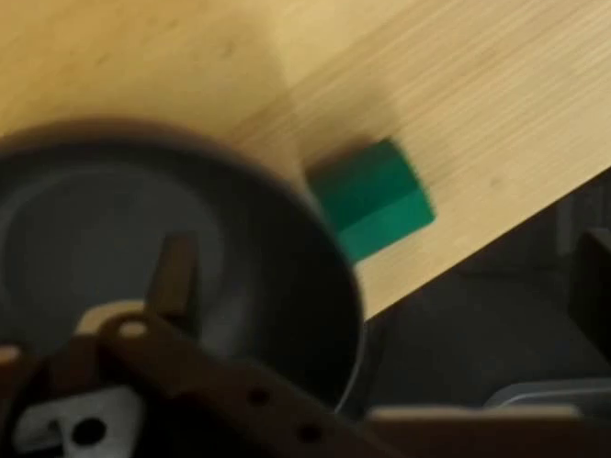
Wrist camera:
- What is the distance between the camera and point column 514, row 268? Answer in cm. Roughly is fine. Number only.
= 159
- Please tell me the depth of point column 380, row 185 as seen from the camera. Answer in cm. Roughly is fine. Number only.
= 25
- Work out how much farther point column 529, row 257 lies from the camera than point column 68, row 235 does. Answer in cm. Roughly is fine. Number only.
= 132
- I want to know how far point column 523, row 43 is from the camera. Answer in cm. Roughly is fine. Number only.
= 27
